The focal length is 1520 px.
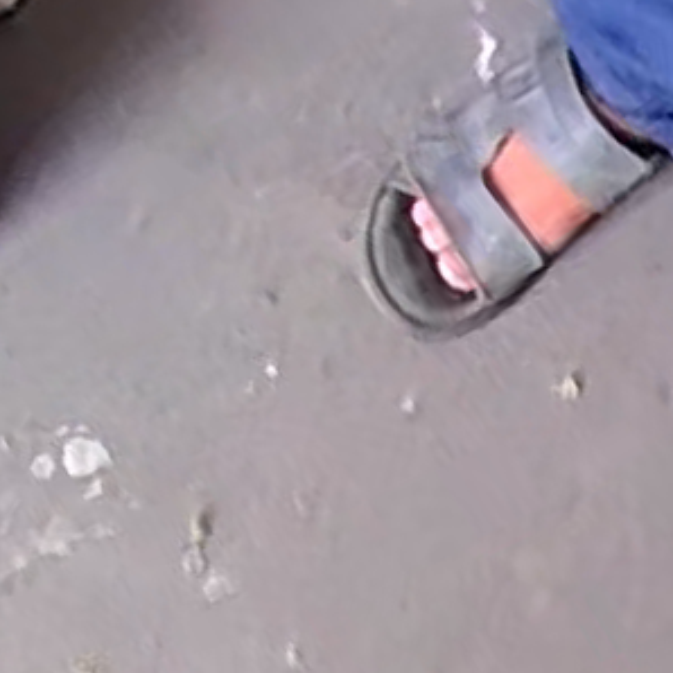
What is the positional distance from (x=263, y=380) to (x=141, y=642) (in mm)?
166

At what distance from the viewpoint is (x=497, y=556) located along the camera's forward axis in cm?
85.5

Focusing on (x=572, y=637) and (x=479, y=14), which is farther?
(x=479, y=14)

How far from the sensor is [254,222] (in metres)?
0.906

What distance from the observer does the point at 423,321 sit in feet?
2.814

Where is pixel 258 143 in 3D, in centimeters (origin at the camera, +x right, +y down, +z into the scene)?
(-4.7, -11.5, 91.7)

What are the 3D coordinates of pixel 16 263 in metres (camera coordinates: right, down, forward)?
(-0.188, -0.043, 0.889)

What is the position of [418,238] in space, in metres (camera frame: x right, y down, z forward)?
(0.046, -0.055, 0.870)

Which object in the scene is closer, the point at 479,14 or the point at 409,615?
the point at 409,615

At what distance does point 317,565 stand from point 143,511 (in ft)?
0.343

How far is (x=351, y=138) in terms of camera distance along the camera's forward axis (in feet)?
2.986

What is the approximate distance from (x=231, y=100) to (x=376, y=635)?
33.4cm

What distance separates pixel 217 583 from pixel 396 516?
10.8 cm

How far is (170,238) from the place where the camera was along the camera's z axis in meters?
0.902

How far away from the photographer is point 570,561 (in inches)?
33.79

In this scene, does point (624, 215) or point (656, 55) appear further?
point (624, 215)

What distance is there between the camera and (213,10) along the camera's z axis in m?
0.961

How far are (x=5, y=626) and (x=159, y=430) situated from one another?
0.141 meters

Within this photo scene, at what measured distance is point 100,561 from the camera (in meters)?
0.844

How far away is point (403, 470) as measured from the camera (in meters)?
0.866

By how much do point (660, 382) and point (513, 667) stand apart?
188 mm
